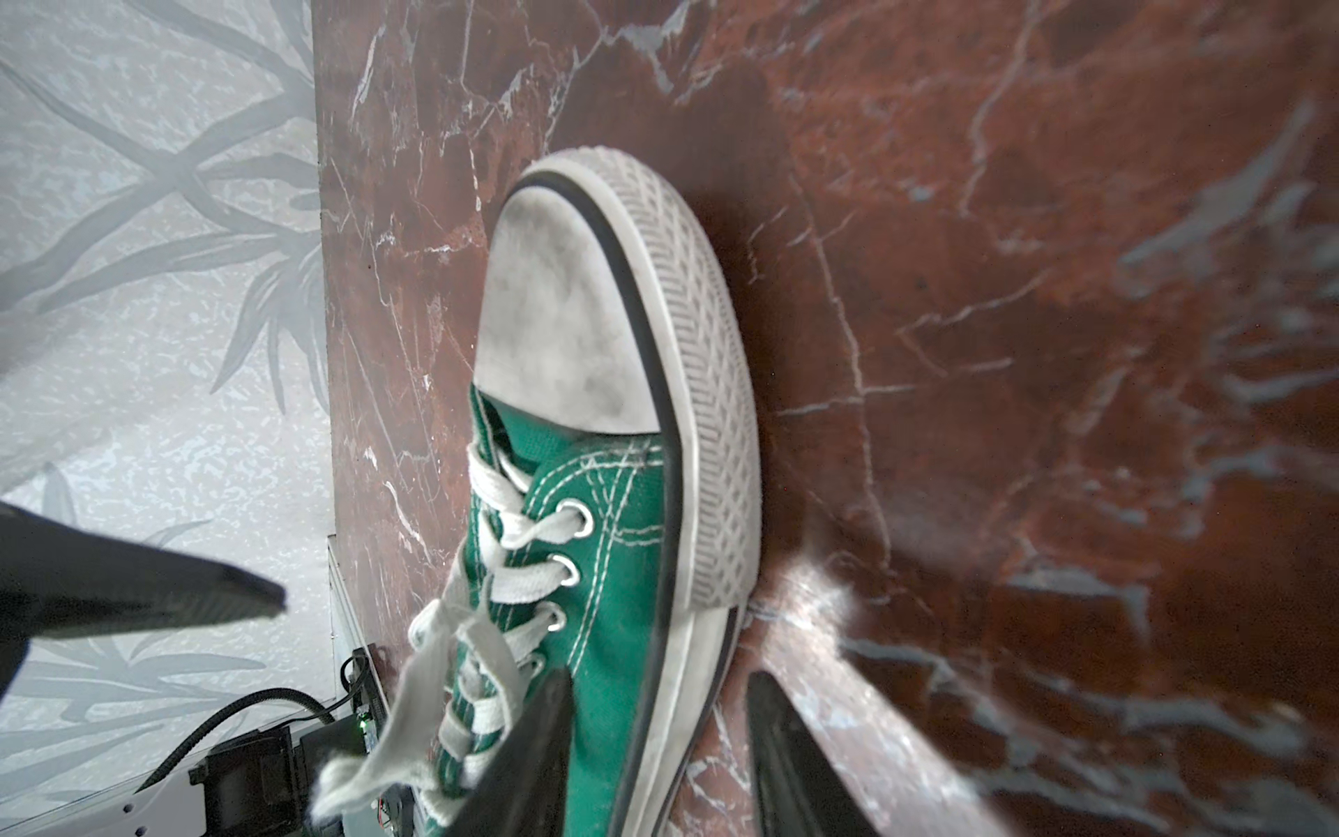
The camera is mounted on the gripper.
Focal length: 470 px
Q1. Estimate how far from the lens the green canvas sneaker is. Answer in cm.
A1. 10.6 cm.

